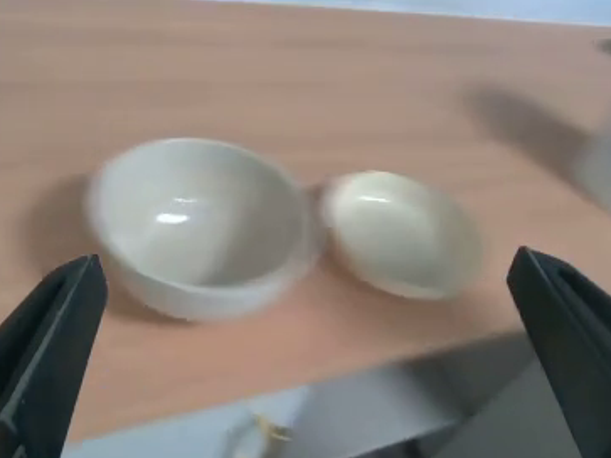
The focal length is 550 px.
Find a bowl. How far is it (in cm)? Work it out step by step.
Pixel: (403, 231)
Opposite edges: (322, 204), (479, 267)
Size in the image = √((479 − 322)² + (267 − 204)²) = 169 px
True size ≈ 14.2 cm
Depth = focal length × true size / size in the image = 550 × 14.2 / 169 = 46.2 cm
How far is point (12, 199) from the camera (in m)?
0.388
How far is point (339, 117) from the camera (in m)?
0.607
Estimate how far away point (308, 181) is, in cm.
50.1
